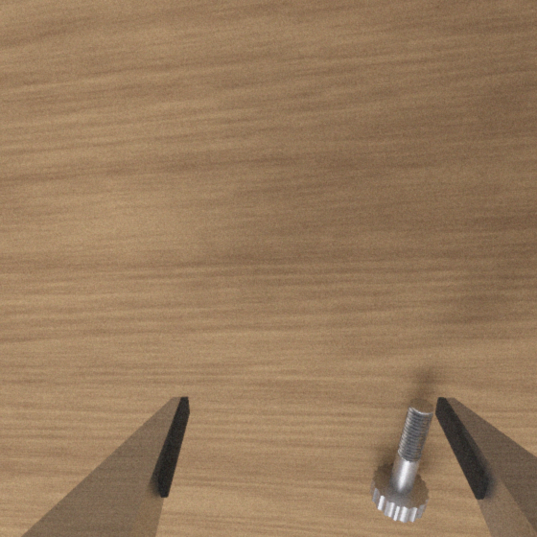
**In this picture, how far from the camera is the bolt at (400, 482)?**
around 146mm

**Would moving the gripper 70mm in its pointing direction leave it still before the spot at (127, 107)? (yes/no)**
no

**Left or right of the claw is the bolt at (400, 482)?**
right

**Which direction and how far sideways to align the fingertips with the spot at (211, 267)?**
left 32mm

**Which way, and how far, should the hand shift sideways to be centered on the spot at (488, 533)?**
right 71mm

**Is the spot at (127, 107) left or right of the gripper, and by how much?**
left 55mm

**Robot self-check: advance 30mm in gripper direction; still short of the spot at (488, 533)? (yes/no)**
no

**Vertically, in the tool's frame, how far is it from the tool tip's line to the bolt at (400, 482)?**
down 39mm

